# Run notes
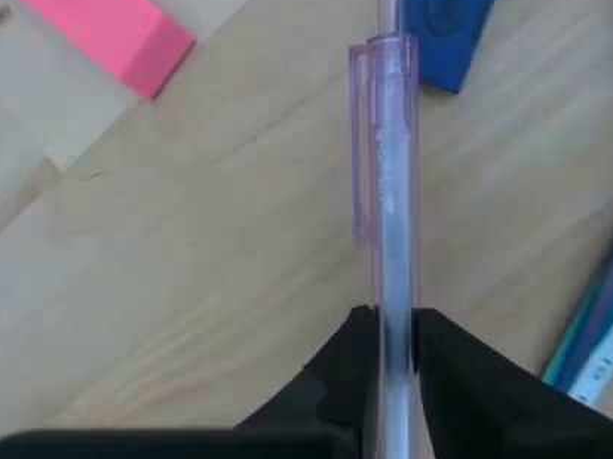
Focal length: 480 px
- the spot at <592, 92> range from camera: 10.9 cm
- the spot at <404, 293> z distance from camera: 10.0 cm
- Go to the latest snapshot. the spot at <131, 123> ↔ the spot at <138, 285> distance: 4.2 cm
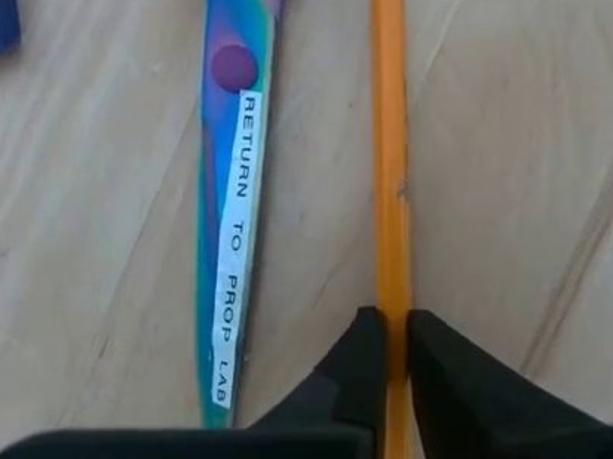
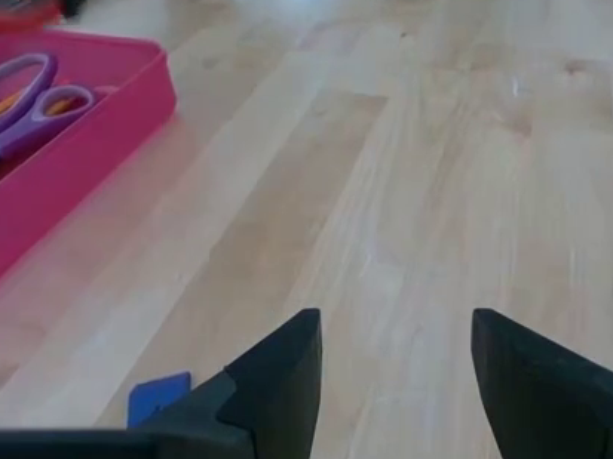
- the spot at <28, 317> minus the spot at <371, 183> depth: -3.5 cm
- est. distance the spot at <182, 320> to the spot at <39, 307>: 6.9 cm
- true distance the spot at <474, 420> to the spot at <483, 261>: 7.6 cm
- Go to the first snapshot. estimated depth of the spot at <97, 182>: 13.0 cm
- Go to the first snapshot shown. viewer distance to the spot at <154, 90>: 12.3 cm
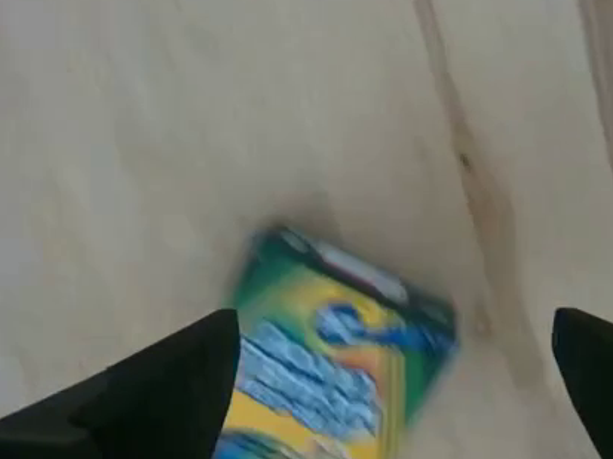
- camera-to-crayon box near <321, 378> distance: 15.4 cm
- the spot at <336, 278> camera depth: 14.8 cm
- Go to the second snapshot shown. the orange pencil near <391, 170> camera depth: 10.2 cm
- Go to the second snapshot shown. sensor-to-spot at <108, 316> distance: 11.6 cm
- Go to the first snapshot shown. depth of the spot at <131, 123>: 12.6 cm
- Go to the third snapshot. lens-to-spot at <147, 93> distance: 30.1 cm
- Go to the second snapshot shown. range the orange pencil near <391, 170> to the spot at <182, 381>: 6.8 cm
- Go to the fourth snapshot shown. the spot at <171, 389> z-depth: 7.8 cm
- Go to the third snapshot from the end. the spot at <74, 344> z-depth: 11.7 cm
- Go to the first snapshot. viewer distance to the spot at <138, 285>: 13.2 cm
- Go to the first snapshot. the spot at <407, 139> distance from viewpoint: 9.6 cm
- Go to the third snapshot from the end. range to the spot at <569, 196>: 10.0 cm
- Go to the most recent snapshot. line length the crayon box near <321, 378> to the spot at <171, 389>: 8.4 cm
